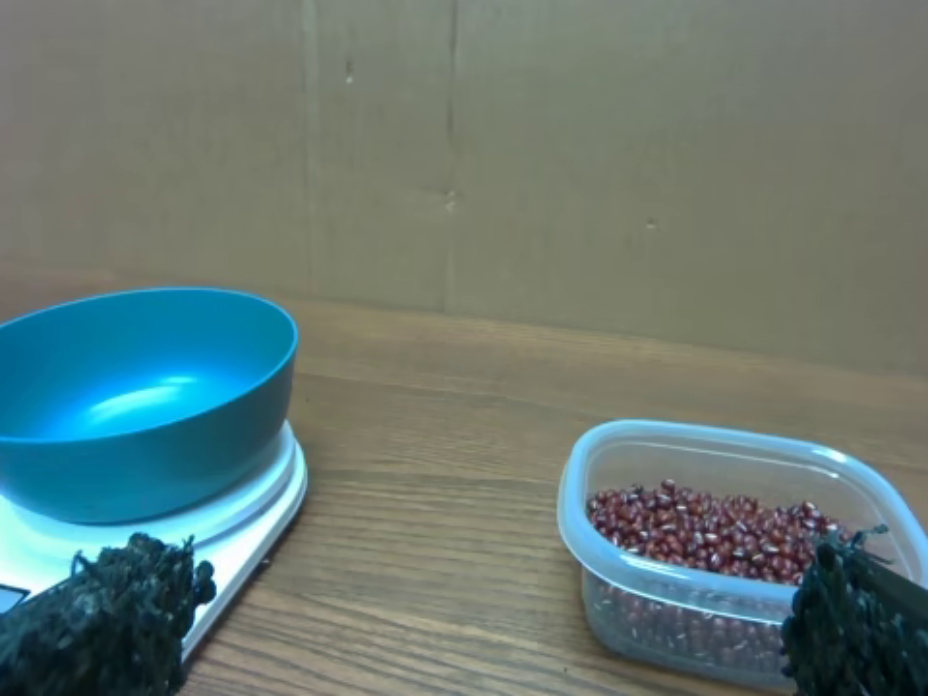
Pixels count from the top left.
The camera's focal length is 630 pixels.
Query: Sideways move to line up with the blue bowl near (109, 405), please. I need it in mm. A rough figure will do.
Result: For the fingers to line up with the blue bowl, the hand should shift 238 millimeters to the left.
Query: Quick check: fingertips to the blue bowl, along the approach axis, how far in mm? A rough figure will do.
Result: The fingertips would come level with the blue bowl after a forward move of 253 millimeters.
